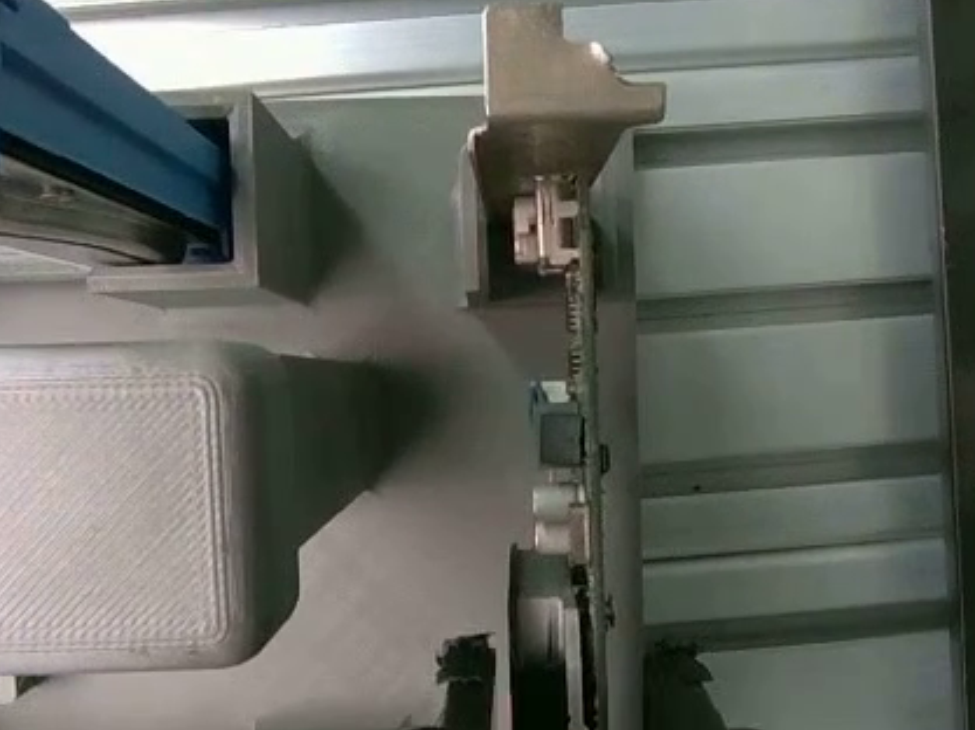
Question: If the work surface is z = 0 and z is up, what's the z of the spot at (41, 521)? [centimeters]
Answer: 14.1 cm

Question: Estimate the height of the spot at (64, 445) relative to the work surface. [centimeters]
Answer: 14.1 cm

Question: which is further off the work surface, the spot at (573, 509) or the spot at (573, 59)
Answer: the spot at (573, 59)

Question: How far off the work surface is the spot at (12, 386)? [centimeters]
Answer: 14.1 cm

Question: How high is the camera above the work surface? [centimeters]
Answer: 22.0 cm

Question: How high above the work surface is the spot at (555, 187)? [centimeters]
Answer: 8.5 cm

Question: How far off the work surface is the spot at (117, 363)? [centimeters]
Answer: 14.0 cm

